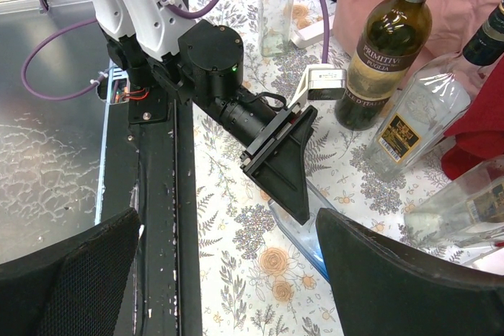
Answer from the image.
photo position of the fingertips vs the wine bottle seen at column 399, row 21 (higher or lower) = lower
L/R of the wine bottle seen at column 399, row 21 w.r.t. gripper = right
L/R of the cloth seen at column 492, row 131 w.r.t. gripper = right
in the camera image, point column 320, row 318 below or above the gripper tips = below
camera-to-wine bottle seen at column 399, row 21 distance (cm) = 34.6
